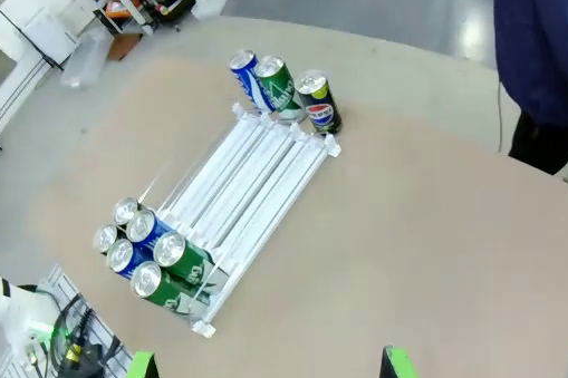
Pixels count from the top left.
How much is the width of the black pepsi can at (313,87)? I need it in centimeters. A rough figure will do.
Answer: 5 centimetres, roughly.
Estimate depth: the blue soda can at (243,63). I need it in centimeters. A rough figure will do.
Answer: Maybe 67 centimetres.
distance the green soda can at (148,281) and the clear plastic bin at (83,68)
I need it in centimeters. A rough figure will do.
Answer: Around 321 centimetres.
